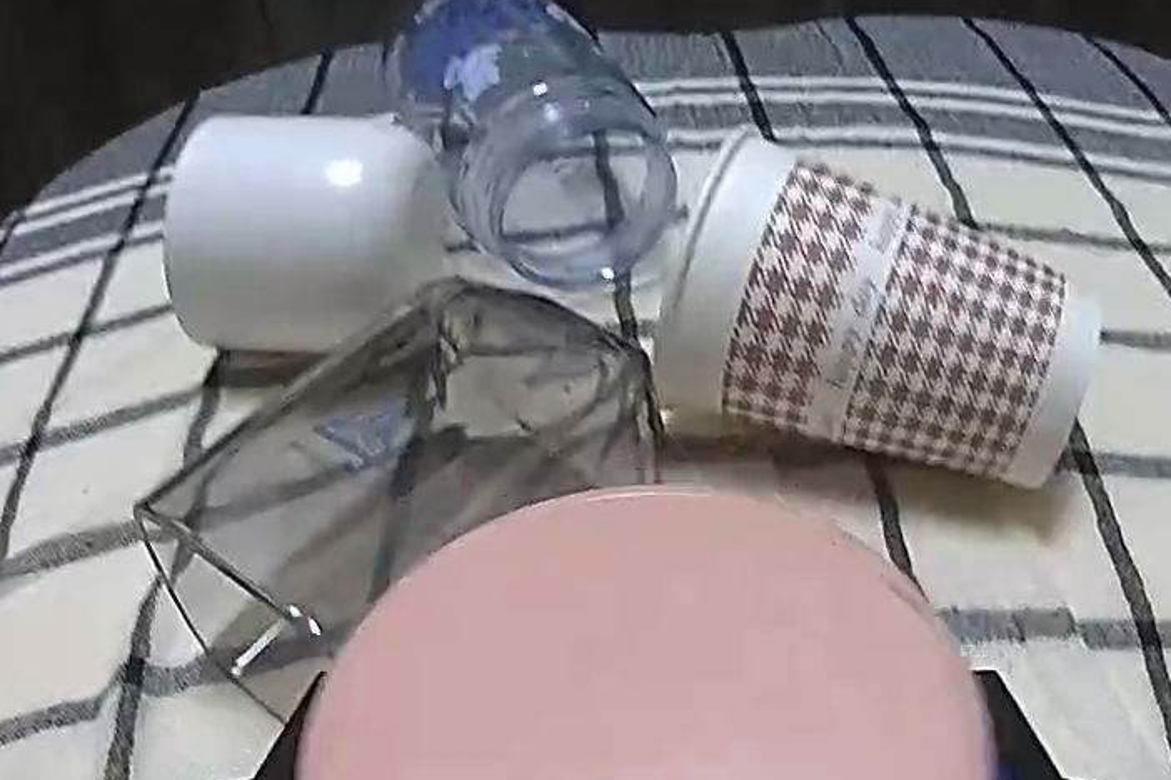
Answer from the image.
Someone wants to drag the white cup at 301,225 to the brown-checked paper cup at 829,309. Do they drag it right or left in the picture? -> Right.
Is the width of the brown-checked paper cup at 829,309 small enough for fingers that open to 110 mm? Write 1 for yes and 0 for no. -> 1
